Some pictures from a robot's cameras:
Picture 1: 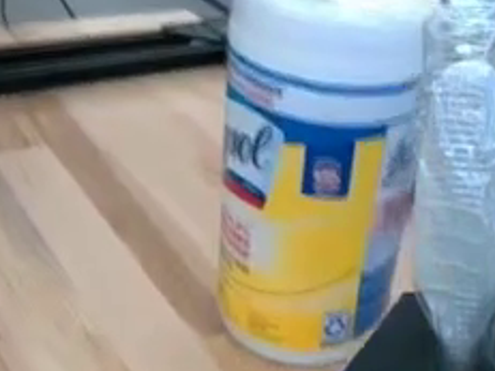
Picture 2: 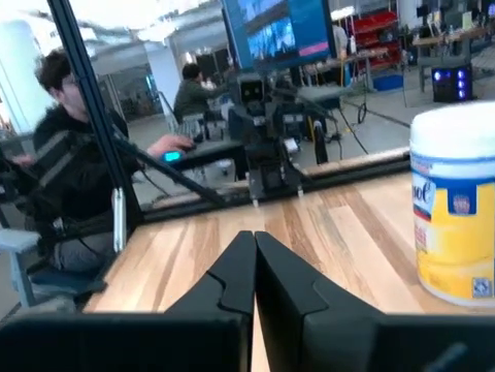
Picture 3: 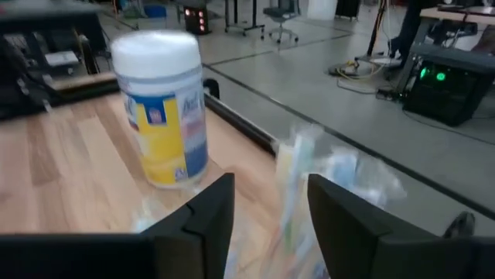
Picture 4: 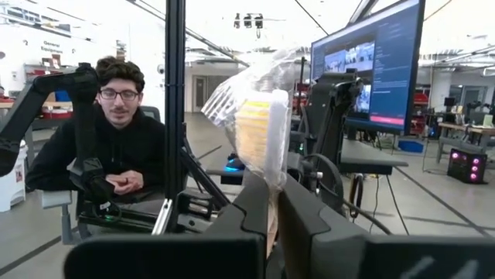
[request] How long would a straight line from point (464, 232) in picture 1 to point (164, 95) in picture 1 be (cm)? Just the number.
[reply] 65.4
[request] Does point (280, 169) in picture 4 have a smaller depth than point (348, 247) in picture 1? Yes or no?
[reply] Yes
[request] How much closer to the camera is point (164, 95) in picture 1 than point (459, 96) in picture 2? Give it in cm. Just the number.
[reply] 383.2
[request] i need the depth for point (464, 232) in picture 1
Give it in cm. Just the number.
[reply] 8.5
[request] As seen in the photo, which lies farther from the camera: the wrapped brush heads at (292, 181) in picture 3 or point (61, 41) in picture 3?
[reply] point (61, 41) in picture 3
